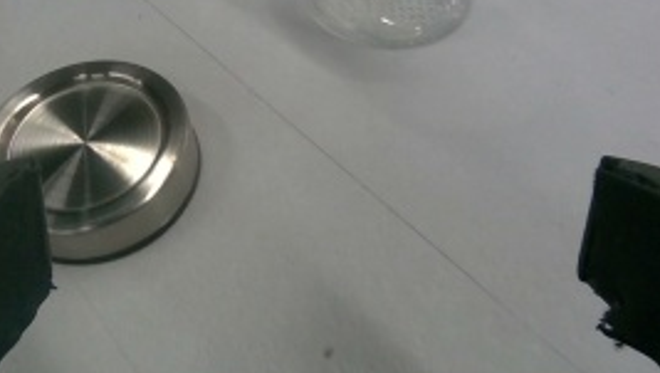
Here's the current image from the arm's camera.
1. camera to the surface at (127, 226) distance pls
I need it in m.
0.159 m
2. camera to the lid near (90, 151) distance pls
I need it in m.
0.167 m
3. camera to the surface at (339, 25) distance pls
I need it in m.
0.225 m
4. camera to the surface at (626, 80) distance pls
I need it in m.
0.216 m
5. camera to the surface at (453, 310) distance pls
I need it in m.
0.166 m
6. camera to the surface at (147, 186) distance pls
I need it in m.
0.161 m
